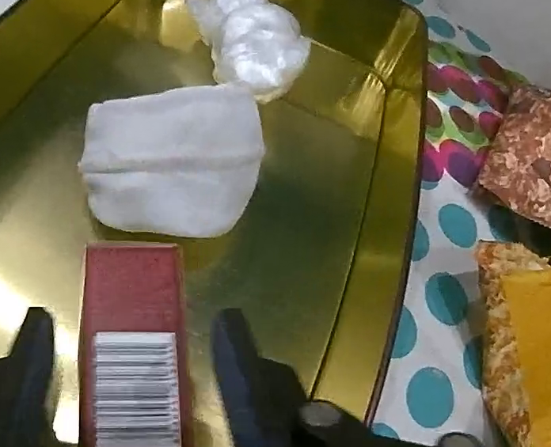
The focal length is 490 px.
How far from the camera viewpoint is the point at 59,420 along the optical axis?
134mm

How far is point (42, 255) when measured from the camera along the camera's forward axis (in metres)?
0.157

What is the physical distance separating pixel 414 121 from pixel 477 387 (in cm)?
11.5

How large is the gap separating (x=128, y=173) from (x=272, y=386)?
0.283 feet

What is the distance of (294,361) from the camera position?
0.168m

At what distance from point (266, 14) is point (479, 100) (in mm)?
170

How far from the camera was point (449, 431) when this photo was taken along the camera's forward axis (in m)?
0.179

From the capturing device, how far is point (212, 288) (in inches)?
6.80

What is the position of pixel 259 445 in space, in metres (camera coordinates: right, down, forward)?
(-0.001, 0.038, 0.078)

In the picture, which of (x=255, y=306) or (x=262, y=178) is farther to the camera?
(x=262, y=178)

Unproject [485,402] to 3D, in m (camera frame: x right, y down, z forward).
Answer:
(0.096, 0.076, 0.189)

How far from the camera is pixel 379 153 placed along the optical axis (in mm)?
225

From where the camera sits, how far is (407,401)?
0.180 m

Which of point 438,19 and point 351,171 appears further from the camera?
point 438,19

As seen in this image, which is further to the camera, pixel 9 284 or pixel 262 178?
pixel 262 178

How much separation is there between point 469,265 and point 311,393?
108 mm

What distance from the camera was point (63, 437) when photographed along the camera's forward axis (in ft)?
0.431

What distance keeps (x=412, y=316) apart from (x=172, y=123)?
0.127m

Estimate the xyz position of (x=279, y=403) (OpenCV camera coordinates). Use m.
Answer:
(0.002, 0.033, 0.088)

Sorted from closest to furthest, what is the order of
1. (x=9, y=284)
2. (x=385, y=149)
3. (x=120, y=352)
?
(x=120, y=352) < (x=9, y=284) < (x=385, y=149)

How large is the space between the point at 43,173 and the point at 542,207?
0.241 m

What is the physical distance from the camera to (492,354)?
0.617 feet

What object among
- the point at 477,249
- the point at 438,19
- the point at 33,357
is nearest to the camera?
the point at 33,357
